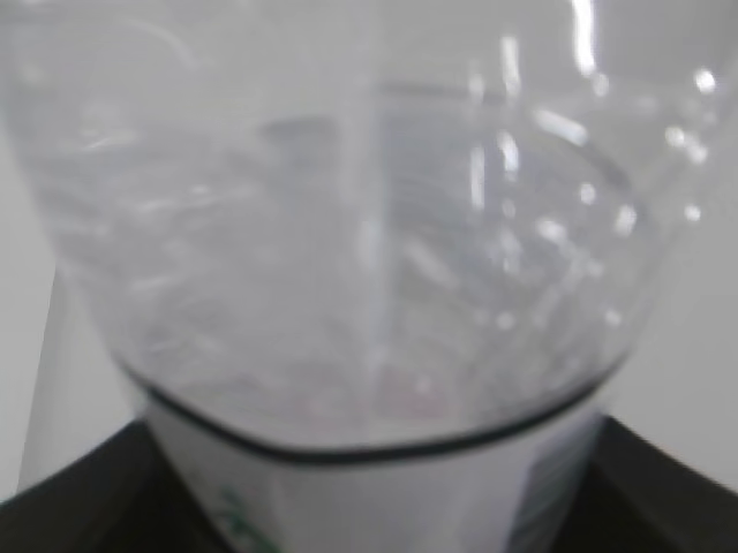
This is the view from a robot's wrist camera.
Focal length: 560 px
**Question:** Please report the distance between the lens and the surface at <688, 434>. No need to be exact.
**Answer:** 12 in.

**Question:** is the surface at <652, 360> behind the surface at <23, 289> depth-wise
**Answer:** No.

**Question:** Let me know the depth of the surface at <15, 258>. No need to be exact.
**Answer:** 15 in.

